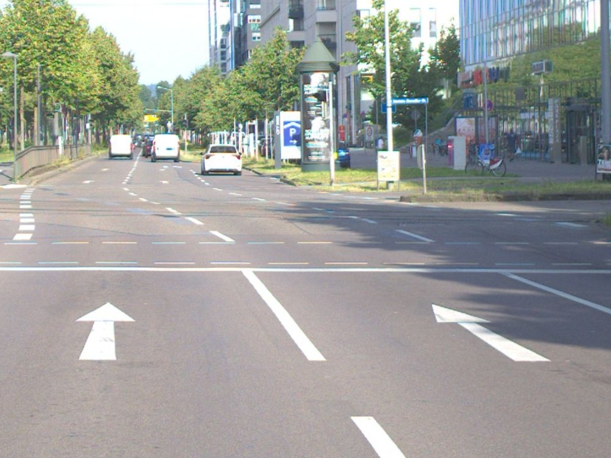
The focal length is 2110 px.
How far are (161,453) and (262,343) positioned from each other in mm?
5562

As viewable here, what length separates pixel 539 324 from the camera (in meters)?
18.0

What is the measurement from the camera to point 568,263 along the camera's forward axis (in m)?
26.7

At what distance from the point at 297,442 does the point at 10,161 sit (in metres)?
57.0

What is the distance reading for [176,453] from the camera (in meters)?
10.4

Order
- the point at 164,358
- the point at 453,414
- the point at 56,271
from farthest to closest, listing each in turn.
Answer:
the point at 56,271, the point at 164,358, the point at 453,414

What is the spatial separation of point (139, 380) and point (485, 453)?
356 centimetres

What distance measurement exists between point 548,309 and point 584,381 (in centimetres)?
571

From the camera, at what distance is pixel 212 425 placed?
11.5m

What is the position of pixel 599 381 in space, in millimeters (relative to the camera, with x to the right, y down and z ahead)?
(1897, 981, 13757)

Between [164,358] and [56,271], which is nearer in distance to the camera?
[164,358]

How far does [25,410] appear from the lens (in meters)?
12.0

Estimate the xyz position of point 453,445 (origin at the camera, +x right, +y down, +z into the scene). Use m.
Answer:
(0.75, 1.10, 10.86)

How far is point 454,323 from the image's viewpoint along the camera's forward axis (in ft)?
58.6

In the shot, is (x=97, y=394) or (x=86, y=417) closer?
(x=86, y=417)

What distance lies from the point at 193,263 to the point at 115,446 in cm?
1543

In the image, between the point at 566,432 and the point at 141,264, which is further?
the point at 141,264

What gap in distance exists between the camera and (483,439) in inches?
435

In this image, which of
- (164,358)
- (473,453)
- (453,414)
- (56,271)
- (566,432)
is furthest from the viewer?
(56,271)

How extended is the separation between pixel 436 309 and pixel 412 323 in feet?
4.97

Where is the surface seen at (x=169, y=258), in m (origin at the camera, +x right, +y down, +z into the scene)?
(-1.73, 0.38, 26.86)

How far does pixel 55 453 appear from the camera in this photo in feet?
34.0

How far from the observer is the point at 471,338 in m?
16.7
